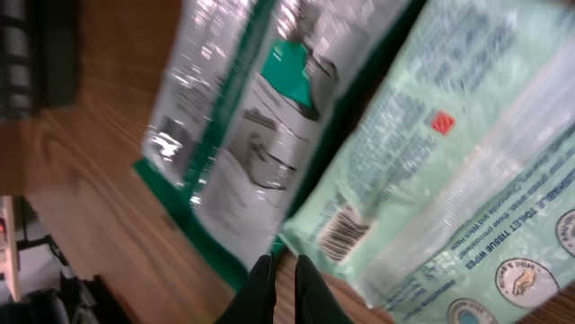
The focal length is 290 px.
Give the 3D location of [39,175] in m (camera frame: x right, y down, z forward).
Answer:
(-0.445, 0.025, 0.522)

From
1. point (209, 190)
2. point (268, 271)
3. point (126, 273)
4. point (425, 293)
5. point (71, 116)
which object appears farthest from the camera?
point (71, 116)

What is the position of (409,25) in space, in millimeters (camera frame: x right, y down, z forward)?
(44, -48, 102)

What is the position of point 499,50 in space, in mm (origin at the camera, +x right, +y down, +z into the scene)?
(61, -31, 82)

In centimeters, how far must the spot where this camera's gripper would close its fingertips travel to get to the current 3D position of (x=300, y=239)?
4.8

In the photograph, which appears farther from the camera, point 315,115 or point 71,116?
point 71,116

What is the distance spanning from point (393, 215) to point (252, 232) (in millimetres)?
81

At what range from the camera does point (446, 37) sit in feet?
0.292

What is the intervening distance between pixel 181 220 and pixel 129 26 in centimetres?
17.4

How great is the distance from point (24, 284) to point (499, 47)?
2718mm

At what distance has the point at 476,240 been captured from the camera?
0.096m

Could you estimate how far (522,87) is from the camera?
0.080 meters

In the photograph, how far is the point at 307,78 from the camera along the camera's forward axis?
11.8 centimetres

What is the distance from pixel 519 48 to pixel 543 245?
5.7 cm

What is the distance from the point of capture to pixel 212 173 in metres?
0.175

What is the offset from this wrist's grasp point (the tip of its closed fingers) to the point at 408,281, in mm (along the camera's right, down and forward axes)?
(47, 11, 16)

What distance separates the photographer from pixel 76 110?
355 millimetres

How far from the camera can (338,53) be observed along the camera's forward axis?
0.110m

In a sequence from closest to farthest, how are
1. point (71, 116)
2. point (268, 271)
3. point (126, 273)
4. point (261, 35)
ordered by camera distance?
point (268, 271), point (261, 35), point (126, 273), point (71, 116)

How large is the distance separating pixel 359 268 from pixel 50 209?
576 millimetres

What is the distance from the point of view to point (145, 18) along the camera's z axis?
23.1 cm

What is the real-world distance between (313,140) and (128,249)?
27.7 cm

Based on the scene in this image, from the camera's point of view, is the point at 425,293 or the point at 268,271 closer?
the point at 268,271

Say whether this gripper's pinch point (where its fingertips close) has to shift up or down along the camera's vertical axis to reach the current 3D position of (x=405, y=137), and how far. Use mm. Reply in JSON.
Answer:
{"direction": "up", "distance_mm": 43}

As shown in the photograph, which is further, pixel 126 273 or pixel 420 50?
pixel 126 273

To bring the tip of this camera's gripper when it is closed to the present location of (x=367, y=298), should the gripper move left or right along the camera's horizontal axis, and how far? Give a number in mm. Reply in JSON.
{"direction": "right", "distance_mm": 35}

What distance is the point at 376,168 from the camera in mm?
113
